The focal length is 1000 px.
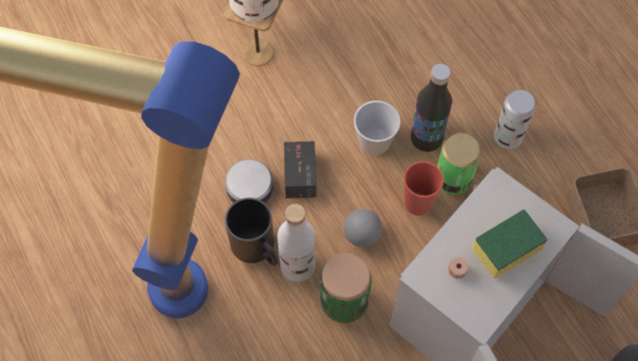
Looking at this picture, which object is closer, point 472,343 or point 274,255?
point 472,343

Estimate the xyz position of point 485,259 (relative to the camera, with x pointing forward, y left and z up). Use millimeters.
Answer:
(1464, -243, -115)

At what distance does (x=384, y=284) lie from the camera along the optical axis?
1720mm

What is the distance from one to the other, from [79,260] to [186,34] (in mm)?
489

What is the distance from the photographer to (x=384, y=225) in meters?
1.767

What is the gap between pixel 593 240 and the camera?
1.506m

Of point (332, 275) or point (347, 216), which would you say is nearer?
point (332, 275)

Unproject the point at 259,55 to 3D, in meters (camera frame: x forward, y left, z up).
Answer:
(1.905, 0.113, 0.238)

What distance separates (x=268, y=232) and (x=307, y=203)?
152 millimetres

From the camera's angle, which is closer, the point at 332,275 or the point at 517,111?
the point at 332,275

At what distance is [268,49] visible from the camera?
1911 millimetres

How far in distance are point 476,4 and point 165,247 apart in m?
0.872

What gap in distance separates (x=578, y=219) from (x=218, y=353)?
2.165 feet

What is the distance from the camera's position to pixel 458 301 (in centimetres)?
146.2

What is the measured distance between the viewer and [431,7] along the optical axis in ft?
6.436

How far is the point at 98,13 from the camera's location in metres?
1.955

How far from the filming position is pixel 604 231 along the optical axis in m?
1.759
